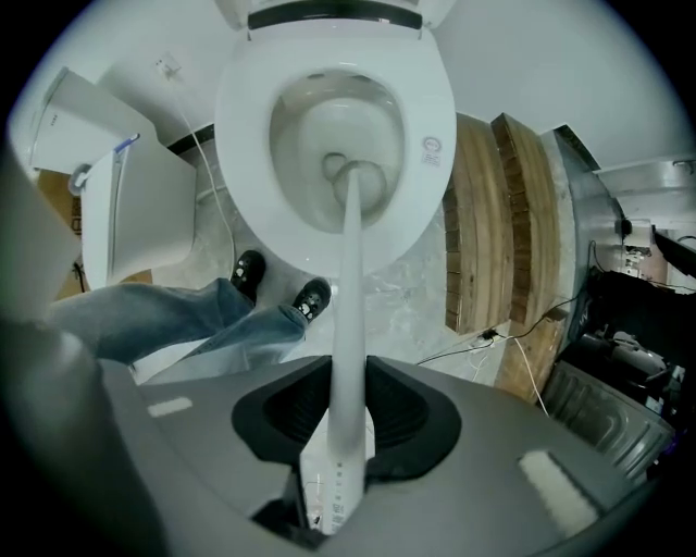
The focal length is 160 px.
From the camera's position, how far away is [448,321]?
66.8cm

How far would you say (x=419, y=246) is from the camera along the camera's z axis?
63.6cm

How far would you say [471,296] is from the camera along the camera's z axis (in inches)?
22.82

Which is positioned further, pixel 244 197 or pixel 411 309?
pixel 411 309

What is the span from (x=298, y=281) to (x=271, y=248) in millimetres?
466

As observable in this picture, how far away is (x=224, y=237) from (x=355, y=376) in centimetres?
75.0

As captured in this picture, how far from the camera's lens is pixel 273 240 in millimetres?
185

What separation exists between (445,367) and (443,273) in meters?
0.514

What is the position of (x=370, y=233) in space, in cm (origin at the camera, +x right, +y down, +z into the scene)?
(2.4, -5.2, 19.8)

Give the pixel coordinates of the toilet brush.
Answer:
[351, 256]

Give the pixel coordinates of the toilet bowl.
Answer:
[437, 119]

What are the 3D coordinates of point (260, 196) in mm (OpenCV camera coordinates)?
(-111, -98, 177)

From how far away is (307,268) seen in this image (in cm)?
19.5

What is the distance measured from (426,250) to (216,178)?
952 millimetres

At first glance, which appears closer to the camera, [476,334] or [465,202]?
[465,202]

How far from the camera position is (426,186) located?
0.189 metres

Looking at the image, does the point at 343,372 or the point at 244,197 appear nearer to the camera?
the point at 343,372

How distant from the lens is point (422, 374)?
0.075m

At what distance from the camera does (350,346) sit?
10.9 centimetres
